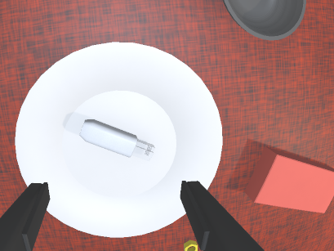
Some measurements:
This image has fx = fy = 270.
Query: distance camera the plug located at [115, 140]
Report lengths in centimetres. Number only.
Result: 18.7
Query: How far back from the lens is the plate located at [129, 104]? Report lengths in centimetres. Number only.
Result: 19.6
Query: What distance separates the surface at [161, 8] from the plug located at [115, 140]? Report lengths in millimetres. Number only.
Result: 103
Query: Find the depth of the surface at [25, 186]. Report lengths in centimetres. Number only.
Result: 20.1
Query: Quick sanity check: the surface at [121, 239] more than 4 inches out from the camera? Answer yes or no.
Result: yes
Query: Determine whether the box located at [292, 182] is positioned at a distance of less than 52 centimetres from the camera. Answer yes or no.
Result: yes
